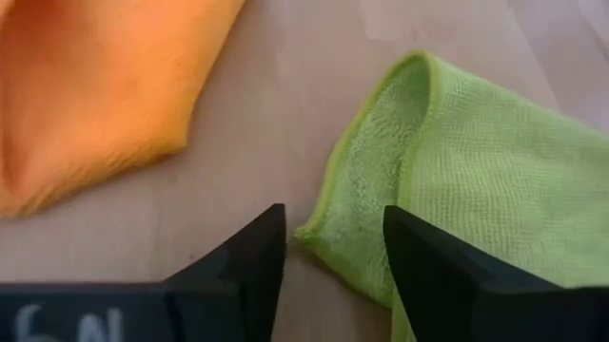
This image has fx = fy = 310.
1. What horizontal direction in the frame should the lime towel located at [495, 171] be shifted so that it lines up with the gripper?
Left.
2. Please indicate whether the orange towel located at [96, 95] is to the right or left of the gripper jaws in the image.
Left.
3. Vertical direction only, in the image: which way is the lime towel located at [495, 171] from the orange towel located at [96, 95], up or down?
Down.
